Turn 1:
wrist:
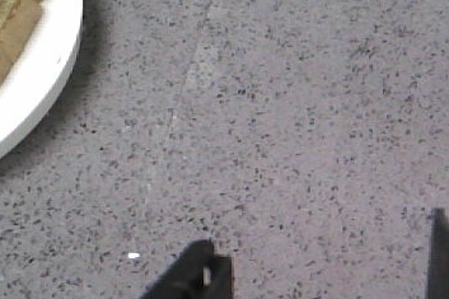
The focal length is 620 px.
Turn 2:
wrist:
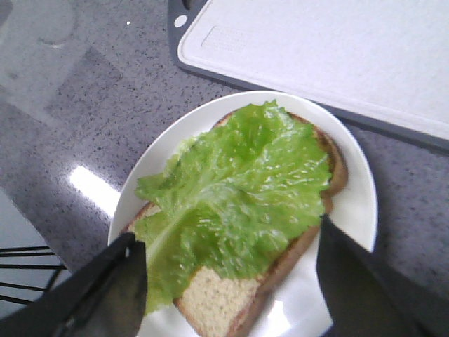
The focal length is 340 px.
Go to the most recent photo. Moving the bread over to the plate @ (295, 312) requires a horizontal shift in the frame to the right.
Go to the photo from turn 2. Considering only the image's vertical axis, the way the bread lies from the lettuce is down.
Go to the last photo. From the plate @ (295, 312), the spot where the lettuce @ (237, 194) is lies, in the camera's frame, 3.1 centimetres left, 6.2 centimetres up and 1.4 centimetres forward.
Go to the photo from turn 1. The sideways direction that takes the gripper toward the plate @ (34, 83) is left.
